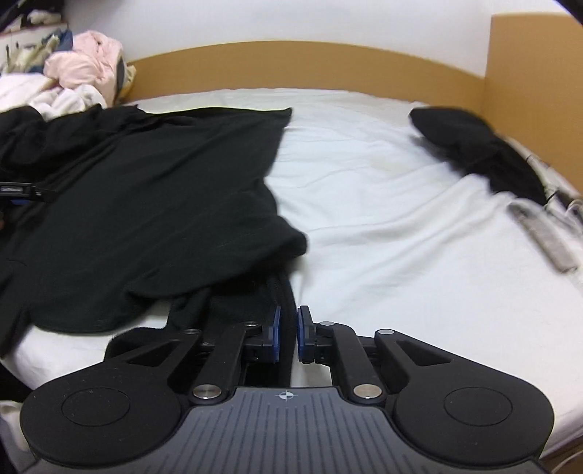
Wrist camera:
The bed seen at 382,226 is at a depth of 243 millimeters.
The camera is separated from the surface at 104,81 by 638 millimeters.
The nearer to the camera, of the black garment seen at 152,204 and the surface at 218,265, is the surface at 218,265.
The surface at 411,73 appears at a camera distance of 836 millimeters.
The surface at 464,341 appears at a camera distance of 161 millimeters.
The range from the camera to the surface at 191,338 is 85 millimeters.
